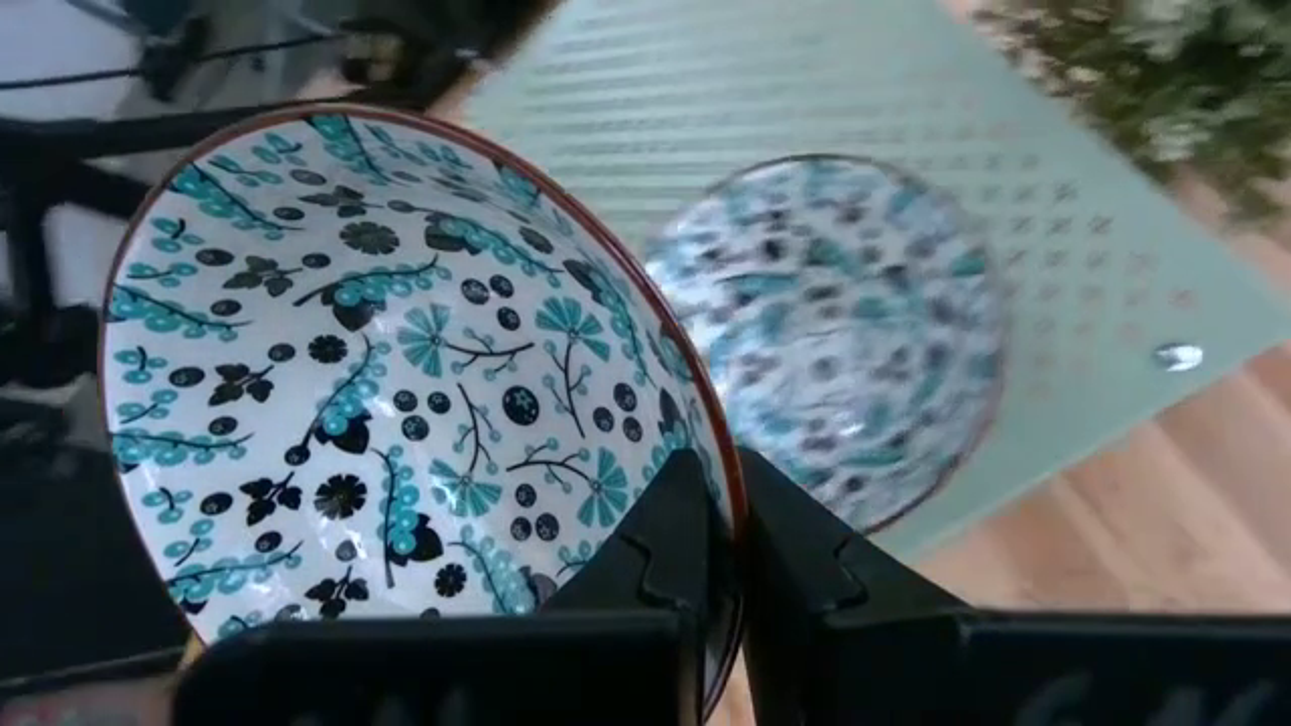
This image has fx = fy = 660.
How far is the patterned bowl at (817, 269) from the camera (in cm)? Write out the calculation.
Actual span: about 14.3 cm
Opposite edges: (766, 163), (936, 486)
Apparent span = sqrt((936 - 766)^2 + (486 - 163)^2) = 365 px
Depth = focal length * actual span / apparent span = 660 * 14.3 / 365 = 25.9 cm
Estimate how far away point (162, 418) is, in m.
0.141
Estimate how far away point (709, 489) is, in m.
0.091
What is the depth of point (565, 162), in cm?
33.2
